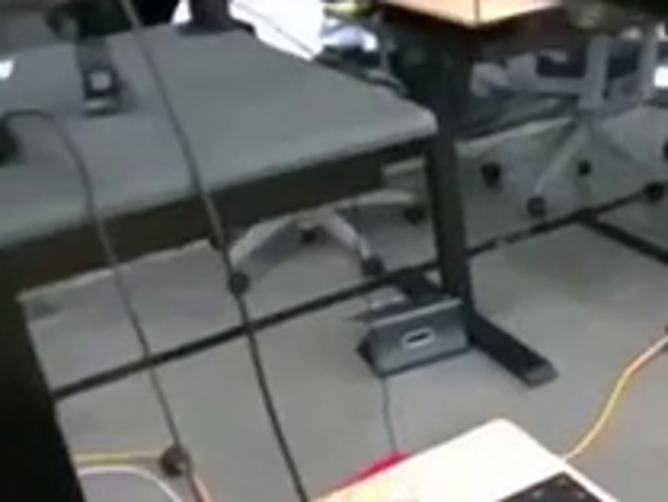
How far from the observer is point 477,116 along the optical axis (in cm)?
348.8

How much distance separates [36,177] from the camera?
82.7 cm

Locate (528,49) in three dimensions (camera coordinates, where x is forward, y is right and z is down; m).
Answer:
(2.073, 0.394, -0.398)

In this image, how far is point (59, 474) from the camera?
828 millimetres

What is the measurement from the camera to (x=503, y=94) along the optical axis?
11.344 feet

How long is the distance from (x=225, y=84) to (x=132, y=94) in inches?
3.31

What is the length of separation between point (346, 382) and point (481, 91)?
138.1 centimetres

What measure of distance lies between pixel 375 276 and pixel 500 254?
1.249 ft

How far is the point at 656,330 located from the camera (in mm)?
2412

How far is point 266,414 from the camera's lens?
2342mm

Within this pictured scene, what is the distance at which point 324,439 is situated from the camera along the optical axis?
2.229 m

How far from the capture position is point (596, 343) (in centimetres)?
239.8

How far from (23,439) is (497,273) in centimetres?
214.4

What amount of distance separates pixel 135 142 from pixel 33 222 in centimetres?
13.9

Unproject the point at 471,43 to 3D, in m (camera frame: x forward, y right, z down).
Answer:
(2.058, 0.277, -0.402)

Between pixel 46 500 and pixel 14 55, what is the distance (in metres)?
0.538

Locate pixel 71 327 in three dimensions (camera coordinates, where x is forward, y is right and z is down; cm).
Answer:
(296.3, -69.5, 21.7)

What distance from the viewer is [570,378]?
2282mm
